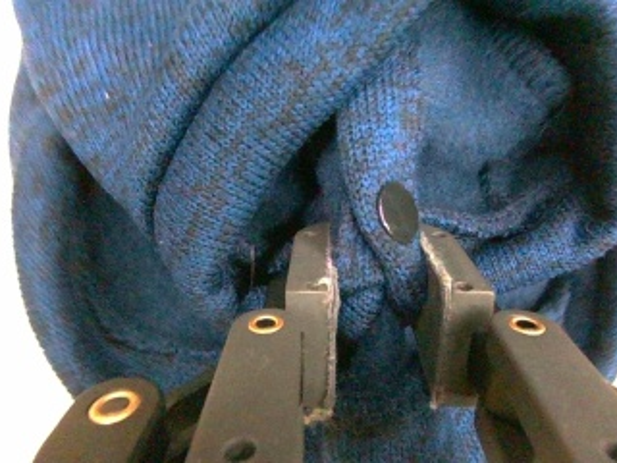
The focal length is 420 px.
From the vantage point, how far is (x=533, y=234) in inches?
3.88

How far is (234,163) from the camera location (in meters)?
0.08

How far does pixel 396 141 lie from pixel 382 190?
10 millimetres

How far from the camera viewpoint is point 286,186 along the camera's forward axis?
100 millimetres

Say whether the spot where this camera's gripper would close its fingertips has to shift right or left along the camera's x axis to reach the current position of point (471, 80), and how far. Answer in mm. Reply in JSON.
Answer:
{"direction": "right", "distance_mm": 22}

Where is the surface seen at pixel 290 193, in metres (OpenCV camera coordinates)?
(-0.004, -0.009, 0.102)

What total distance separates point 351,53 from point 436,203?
4.5 centimetres

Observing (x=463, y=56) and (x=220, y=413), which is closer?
(x=220, y=413)

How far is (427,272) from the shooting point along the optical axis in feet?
0.28

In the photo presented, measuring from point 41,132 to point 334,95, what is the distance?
0.07 metres

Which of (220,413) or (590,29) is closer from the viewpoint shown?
(220,413)

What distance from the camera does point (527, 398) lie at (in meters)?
0.06

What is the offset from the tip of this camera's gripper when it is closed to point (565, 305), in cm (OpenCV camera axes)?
(5.8, 1.4, 0.4)

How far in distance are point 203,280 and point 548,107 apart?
0.291ft

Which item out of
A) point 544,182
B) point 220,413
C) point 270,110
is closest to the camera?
point 220,413

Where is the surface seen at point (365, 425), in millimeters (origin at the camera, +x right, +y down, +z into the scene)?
(13, 44, 93)

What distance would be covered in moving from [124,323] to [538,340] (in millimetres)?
94

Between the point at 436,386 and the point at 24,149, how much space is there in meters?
0.10

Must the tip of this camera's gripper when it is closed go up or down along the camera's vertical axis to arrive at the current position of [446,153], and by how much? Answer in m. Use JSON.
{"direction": "up", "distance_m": 0.026}

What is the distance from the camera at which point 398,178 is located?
8.5cm

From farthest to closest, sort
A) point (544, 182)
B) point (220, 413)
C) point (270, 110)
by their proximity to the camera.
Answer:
point (544, 182) > point (270, 110) > point (220, 413)

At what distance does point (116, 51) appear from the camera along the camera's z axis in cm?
8.7

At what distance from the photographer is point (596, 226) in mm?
92

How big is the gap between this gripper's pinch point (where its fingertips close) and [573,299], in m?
0.06

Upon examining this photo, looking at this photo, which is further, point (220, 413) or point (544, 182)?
point (544, 182)

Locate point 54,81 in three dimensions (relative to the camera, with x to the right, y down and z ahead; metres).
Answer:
(-0.052, -0.031, 0.089)

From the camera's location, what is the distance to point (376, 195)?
84 millimetres
